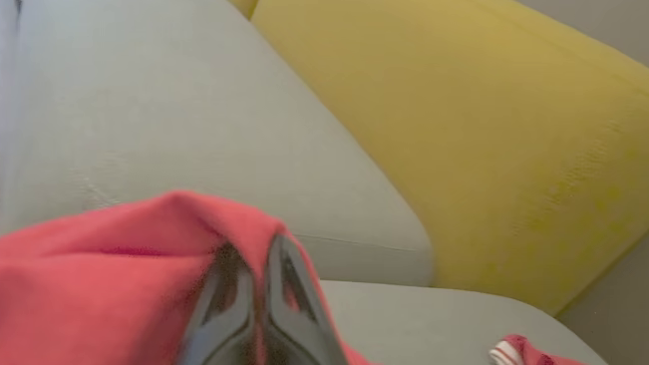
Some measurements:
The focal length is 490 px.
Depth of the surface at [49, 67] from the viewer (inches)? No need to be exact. About 25 in
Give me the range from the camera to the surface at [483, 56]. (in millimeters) About 838 mm
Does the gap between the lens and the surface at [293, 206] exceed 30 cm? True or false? True
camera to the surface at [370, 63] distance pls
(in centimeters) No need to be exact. About 104 cm
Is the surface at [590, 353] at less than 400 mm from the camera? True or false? False
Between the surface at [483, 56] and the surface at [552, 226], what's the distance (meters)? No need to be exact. About 0.29 m
